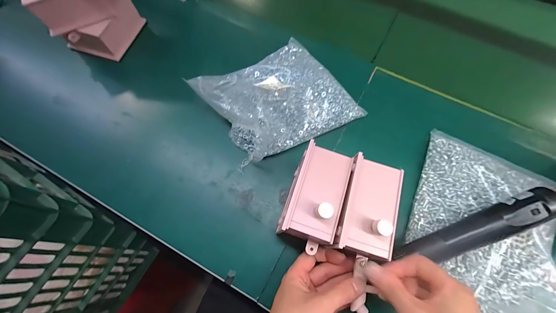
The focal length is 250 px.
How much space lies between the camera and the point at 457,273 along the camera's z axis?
1.043ft

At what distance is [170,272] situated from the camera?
0.75m

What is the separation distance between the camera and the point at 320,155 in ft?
0.95

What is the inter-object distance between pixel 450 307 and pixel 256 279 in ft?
0.72

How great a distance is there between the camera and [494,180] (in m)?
0.36

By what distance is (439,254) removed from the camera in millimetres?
300

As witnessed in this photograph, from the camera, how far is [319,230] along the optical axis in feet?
0.87

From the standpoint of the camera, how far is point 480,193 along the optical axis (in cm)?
34.9

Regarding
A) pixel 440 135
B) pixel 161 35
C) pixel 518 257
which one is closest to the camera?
pixel 518 257

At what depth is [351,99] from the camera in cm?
40.9

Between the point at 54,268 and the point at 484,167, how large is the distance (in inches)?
24.87

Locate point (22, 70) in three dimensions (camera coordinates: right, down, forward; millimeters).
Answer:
(-555, -187, 539)

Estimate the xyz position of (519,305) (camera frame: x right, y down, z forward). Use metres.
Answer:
(0.304, 0.187, 0.312)

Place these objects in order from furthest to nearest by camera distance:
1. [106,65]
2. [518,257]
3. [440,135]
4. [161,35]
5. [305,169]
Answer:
[161,35], [106,65], [440,135], [518,257], [305,169]

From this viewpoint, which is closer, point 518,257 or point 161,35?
point 518,257

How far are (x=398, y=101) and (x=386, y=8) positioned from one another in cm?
23.0

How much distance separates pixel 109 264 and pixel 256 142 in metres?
0.35

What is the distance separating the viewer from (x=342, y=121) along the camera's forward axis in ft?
1.33

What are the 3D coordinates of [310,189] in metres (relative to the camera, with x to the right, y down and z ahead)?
(0.036, 0.036, 0.276)

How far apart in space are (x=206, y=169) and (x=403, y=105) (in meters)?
0.37

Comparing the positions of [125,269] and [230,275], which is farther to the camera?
[125,269]

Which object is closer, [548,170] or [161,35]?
[548,170]

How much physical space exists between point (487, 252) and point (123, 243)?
0.57m
